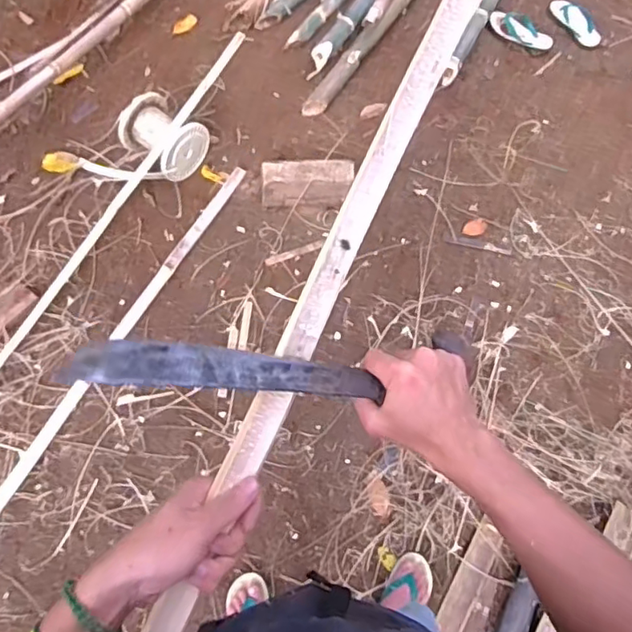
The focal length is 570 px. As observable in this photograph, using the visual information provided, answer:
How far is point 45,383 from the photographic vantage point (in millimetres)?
1579

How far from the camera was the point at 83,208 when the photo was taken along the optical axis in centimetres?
179.9

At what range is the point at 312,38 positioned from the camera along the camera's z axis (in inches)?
79.88

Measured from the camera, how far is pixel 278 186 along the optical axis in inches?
68.03

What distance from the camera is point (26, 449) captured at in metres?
1.516

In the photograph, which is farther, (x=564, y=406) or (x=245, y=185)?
(x=245, y=185)

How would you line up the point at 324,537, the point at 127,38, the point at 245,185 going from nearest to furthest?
the point at 324,537 < the point at 245,185 < the point at 127,38

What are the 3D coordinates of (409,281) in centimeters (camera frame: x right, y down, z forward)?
(28.2, -10.5, 172.3)

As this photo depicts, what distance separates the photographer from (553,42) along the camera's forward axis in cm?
209.8

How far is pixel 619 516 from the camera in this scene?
144.9 cm

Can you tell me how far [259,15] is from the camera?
6.728ft

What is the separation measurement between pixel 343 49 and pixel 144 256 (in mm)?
999

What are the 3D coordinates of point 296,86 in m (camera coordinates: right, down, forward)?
(-0.068, -0.793, 1.969)

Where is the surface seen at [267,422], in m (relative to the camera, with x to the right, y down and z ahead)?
(-0.041, 0.089, 0.477)

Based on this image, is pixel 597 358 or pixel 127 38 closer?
pixel 597 358

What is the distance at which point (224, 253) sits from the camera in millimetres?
1742

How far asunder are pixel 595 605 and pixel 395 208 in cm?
150.6

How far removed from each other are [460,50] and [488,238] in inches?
28.92

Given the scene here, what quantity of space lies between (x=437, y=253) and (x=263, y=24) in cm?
105.5

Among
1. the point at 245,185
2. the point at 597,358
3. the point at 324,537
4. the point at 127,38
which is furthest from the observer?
the point at 127,38

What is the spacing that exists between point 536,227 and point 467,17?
1.390 m

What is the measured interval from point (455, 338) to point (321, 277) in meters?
0.174

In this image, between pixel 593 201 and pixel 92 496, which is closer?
pixel 92 496
